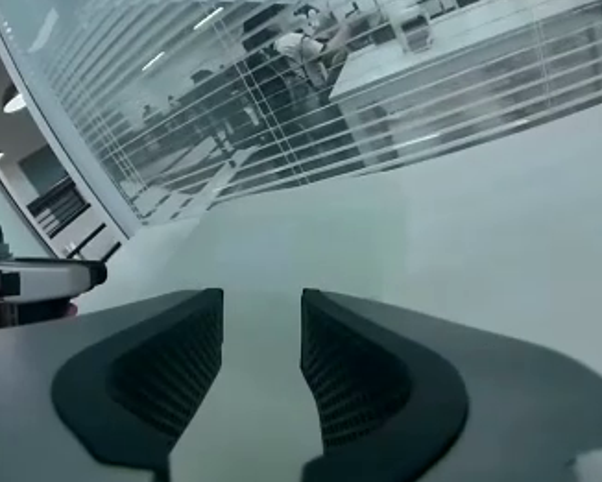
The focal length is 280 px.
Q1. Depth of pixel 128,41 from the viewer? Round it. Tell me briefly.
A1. Pixel 128,41 is at a depth of 0.33 meters.

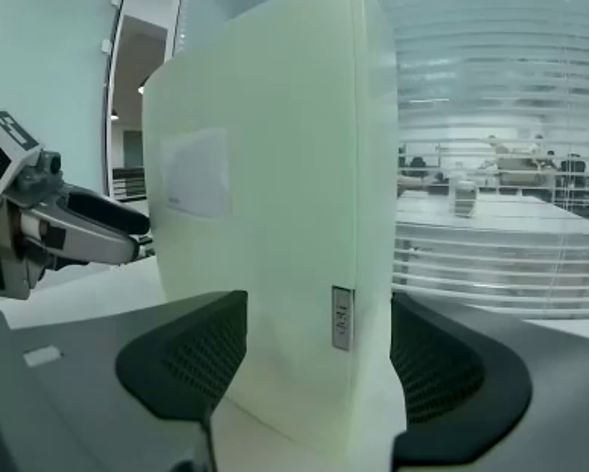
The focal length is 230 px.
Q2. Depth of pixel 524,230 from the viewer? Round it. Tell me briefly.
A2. Pixel 524,230 is at a depth of 0.25 meters.

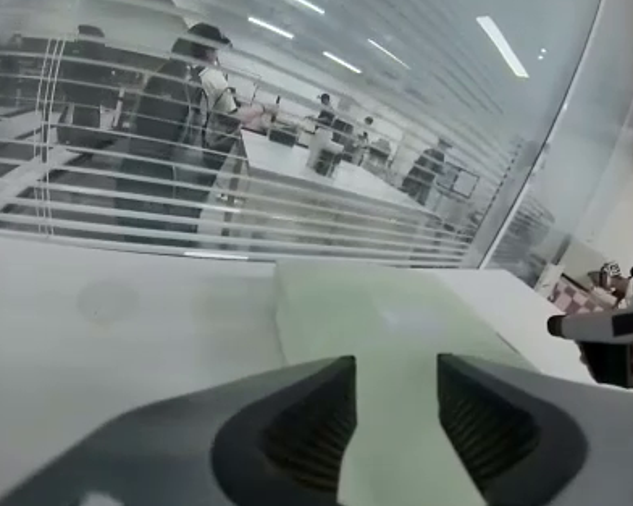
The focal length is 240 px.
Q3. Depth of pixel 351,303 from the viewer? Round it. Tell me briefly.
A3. Pixel 351,303 is at a depth of 0.24 meters.

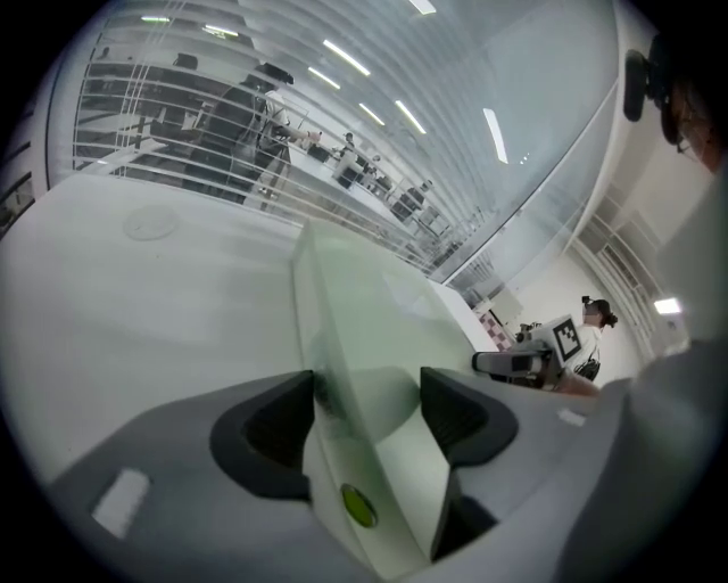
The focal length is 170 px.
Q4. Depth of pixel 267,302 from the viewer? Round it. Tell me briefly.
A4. Pixel 267,302 is at a depth of 0.16 meters.

